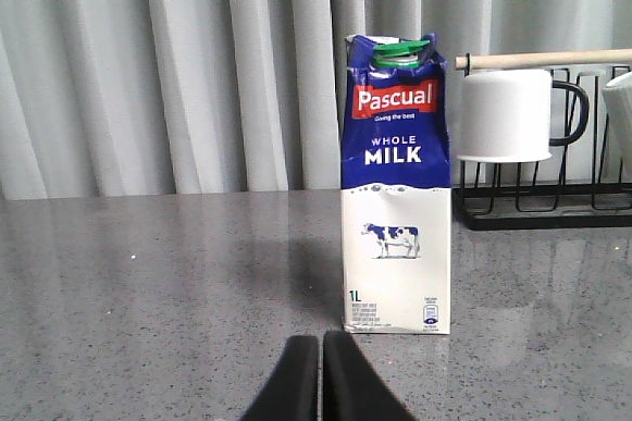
distance from camera to the cup seen at x=507, y=111: 52.6 centimeters
the cup seen at x=507, y=111 width across: 12.2 centimeters
